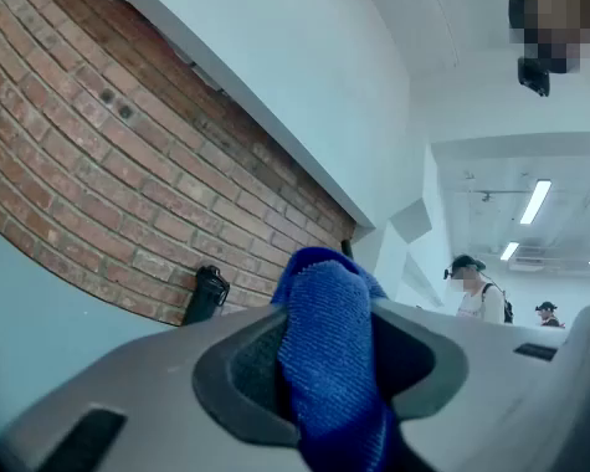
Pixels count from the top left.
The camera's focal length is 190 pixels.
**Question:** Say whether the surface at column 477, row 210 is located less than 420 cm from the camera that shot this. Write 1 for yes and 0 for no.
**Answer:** 1

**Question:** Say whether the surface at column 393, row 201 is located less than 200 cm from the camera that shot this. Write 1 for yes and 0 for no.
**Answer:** 1

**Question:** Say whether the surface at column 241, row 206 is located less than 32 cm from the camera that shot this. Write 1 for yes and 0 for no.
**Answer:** 0

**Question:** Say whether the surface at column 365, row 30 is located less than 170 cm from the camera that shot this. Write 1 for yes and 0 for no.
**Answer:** 1

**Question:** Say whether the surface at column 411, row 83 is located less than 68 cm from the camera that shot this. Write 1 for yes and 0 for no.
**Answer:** 0

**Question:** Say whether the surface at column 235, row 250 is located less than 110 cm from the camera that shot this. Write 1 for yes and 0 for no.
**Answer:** 1

